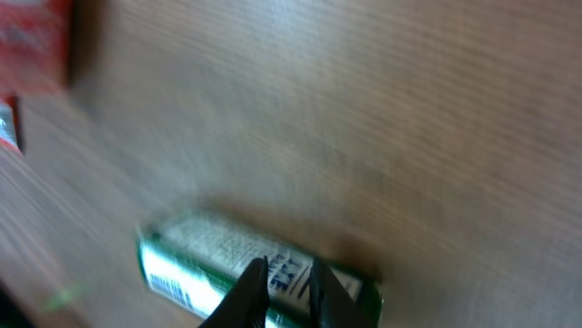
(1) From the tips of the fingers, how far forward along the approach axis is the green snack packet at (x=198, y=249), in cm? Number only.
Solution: 2.4
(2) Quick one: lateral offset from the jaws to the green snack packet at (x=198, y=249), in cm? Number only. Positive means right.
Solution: -3.7
